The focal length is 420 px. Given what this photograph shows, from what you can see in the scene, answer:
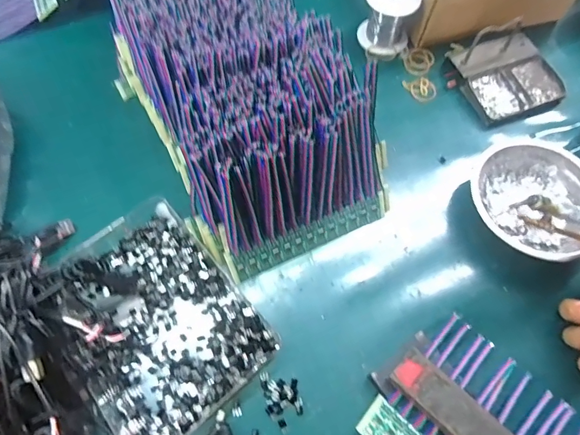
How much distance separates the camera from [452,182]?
0.43 metres

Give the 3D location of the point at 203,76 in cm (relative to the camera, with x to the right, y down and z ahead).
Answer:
(-7.3, -12.0, 34.4)

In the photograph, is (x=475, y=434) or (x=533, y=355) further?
(x=533, y=355)

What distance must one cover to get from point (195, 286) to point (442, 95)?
1.191 ft

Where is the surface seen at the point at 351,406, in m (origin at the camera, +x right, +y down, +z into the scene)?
(0.052, 0.157, 0.360)

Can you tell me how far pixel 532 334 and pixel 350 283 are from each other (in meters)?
0.17

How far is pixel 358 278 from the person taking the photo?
1.317 ft

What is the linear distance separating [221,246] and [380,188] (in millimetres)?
165

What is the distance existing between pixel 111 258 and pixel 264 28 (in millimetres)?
261

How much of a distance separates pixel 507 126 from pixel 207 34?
1.137 feet

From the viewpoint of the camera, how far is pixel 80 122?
473 mm

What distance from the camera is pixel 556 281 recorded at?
39.3cm

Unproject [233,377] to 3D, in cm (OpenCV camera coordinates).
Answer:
(-4.6, 13.1, 35.2)

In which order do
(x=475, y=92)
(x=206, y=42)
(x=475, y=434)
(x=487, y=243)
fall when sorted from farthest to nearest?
(x=475, y=92)
(x=487, y=243)
(x=206, y=42)
(x=475, y=434)

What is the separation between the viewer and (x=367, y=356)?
1.232 ft

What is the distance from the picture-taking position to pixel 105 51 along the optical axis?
49.1cm

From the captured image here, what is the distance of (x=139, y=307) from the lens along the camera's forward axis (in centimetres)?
38.0

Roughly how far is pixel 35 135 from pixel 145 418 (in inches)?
12.81

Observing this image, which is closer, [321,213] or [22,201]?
[321,213]

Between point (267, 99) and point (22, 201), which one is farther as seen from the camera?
point (22, 201)

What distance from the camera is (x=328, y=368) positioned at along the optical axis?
37.0 centimetres

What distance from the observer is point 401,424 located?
0.34 metres

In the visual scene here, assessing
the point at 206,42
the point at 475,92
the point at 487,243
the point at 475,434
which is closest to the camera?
the point at 475,434
